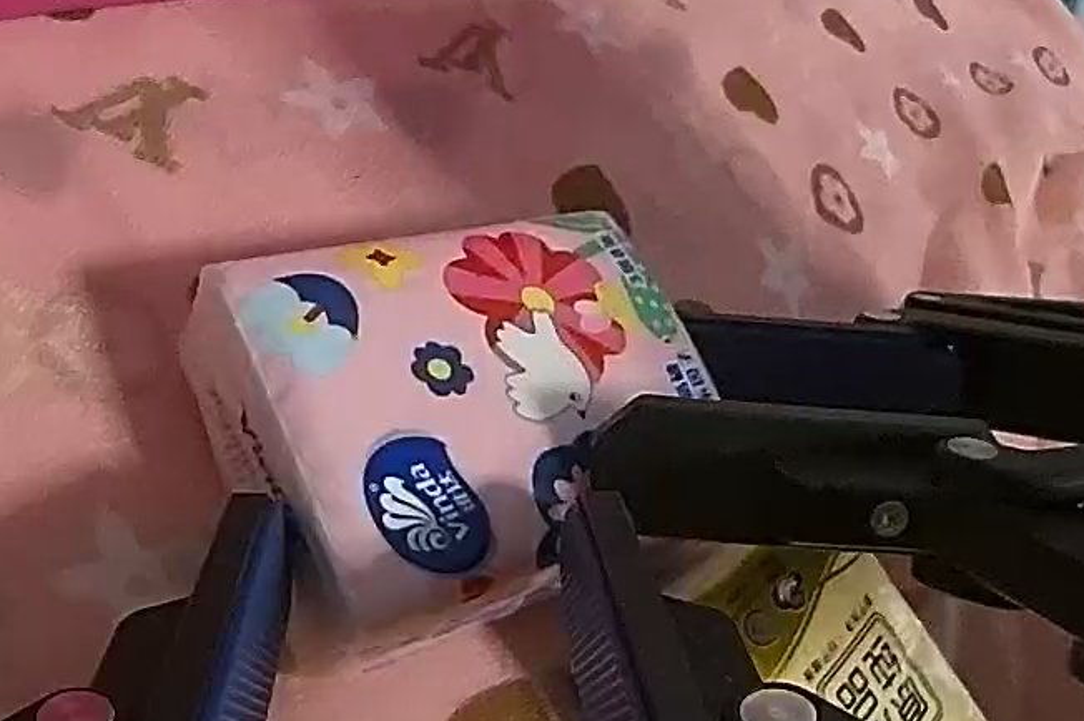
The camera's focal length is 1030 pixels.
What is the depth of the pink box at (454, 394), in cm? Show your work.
Actual size ≈ 5.2 cm
Opposite edges: (400, 240), (527, 599)
Apparent size = sqrt((527 - 400)^2 + (599 - 240)^2) = 381 px
Depth = focal length * actual size / apparent size = 1030 * 5.2 / 381 = 14.1 cm
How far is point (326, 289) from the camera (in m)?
0.134
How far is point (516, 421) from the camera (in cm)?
13.3
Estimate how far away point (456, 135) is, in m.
0.201
